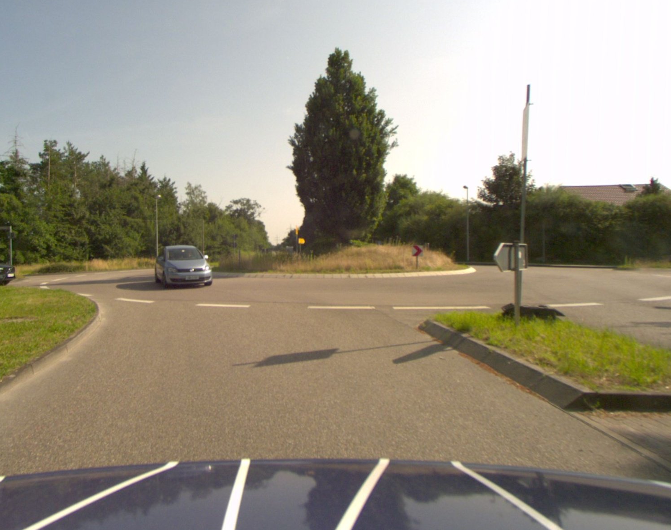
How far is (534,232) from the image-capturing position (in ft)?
124

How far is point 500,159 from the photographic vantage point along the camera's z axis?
41.3 metres

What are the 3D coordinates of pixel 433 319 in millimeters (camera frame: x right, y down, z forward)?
(1966, 1177, 9576)

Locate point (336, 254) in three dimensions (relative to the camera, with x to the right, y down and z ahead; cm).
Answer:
(-19, -56, 2161)

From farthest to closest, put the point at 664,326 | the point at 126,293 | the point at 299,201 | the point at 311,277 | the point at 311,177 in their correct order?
the point at 299,201, the point at 311,177, the point at 311,277, the point at 126,293, the point at 664,326

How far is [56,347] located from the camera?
5.64 metres

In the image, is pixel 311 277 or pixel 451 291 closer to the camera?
pixel 451 291

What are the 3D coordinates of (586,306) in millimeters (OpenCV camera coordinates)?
(6118, 1034, 12153)

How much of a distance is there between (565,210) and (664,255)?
25.8 ft

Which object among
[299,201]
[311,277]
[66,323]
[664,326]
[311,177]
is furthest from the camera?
[299,201]

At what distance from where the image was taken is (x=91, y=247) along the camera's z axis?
4568 centimetres

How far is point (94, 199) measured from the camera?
49.9m

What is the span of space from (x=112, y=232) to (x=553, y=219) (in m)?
43.5

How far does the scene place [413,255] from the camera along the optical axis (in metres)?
20.4

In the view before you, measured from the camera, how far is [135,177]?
63.3 m

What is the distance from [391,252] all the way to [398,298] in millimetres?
10188

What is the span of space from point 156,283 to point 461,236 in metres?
30.0

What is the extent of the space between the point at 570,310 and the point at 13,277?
69.8ft

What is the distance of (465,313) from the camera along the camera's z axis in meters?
10.6

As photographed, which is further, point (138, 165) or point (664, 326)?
point (138, 165)

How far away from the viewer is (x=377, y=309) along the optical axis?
10.7 m

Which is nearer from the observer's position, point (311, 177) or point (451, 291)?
point (451, 291)

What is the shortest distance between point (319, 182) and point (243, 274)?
254 inches
